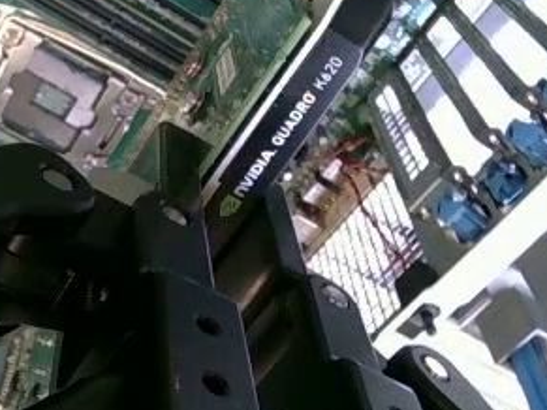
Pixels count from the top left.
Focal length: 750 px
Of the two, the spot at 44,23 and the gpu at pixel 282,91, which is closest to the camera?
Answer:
gpu at pixel 282,91
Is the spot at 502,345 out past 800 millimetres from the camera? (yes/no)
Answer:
no
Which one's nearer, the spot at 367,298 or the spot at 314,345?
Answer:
spot at 314,345
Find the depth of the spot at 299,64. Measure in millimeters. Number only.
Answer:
126
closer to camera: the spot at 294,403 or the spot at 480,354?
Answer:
spot at 294,403
